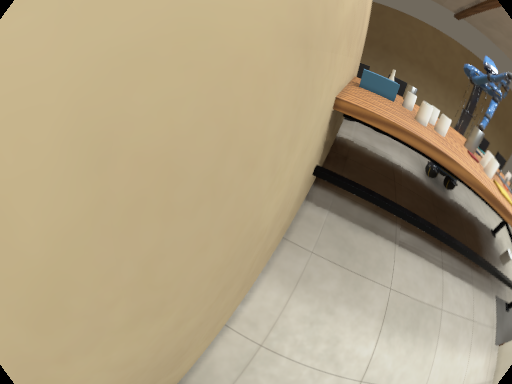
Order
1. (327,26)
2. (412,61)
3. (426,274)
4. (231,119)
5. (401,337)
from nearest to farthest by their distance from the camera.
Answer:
1. (231,119)
2. (327,26)
3. (401,337)
4. (426,274)
5. (412,61)

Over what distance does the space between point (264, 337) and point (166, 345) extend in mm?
665

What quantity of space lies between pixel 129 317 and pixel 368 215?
150.0 cm

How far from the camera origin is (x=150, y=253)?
12.3cm

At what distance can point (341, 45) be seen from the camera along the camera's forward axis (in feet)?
1.327

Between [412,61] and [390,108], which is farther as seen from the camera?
[412,61]

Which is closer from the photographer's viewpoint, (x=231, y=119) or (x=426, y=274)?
(x=231, y=119)

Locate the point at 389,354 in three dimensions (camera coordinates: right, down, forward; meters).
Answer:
(0.743, 0.904, 0.552)

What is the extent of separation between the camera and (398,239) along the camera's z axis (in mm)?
1096

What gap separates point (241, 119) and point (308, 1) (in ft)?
0.650

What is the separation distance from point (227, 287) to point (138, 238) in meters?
0.356

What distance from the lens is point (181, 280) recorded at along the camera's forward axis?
0.609 feet

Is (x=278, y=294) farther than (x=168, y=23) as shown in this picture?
Yes

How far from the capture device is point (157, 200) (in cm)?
11.2

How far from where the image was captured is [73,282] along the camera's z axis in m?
0.062

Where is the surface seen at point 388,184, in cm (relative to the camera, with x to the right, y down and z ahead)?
(132.3, -7.5, 153.2)

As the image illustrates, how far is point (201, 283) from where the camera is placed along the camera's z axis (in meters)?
0.244

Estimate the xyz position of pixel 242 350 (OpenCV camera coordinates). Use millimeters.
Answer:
(-62, 731, 638)

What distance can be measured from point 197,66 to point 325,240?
116.8cm

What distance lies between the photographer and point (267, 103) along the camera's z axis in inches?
7.44

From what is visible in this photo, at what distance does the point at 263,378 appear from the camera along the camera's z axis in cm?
54.0

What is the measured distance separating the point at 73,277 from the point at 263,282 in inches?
37.15

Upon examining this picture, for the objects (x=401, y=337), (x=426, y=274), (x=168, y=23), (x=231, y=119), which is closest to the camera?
(x=168, y=23)
